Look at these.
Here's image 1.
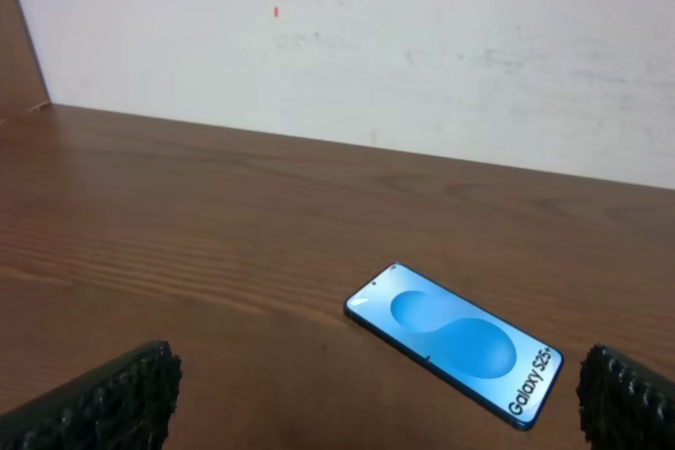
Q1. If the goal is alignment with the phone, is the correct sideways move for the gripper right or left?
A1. Right.

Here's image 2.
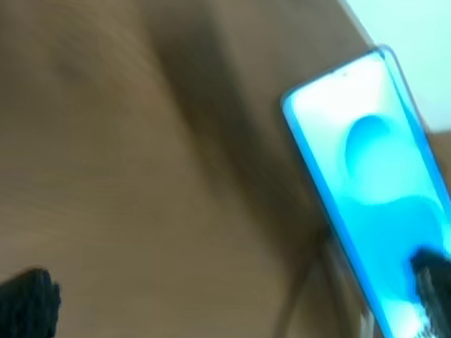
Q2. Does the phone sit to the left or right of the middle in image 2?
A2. Right.

